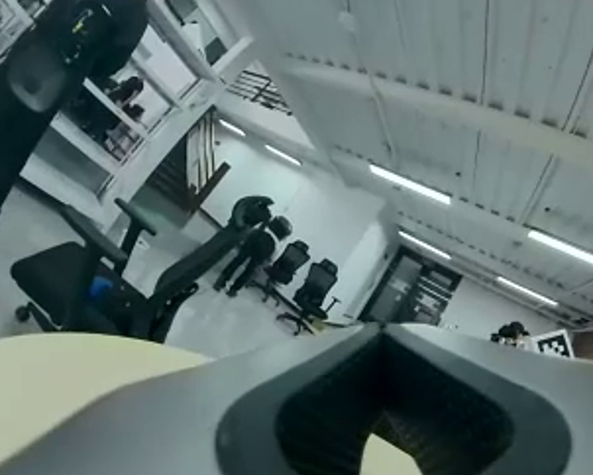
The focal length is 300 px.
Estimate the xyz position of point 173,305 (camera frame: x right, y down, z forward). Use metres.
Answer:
(-0.475, 0.268, 1.175)

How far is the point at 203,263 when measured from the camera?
3.519ft

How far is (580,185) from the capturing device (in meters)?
1.919

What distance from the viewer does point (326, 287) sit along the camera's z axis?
4.668m

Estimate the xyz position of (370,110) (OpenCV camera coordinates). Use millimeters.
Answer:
(855, -1526, 3267)

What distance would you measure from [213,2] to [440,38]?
9.008 m

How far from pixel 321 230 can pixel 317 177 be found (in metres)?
1.093

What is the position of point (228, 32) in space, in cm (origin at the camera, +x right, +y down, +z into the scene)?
(-248.4, -635.5, 817.5)

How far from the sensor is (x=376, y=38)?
211.2 centimetres

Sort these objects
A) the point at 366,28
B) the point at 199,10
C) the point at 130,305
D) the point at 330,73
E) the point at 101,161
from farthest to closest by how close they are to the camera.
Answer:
the point at 199,10, the point at 330,73, the point at 101,161, the point at 366,28, the point at 130,305

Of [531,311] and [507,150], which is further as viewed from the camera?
[531,311]

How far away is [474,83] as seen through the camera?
72.34 inches

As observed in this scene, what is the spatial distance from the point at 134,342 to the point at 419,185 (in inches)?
132.67

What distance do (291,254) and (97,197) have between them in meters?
3.125

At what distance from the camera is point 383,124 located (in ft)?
10.784

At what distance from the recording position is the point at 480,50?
1.521 m

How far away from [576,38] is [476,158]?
180.5 cm

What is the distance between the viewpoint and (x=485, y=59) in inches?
61.42

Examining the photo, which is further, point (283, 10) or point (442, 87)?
point (283, 10)

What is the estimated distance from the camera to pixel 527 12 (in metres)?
1.043

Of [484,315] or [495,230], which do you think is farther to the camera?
[484,315]

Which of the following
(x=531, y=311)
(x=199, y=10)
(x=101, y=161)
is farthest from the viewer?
(x=199, y=10)

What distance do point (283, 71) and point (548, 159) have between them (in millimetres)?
3285
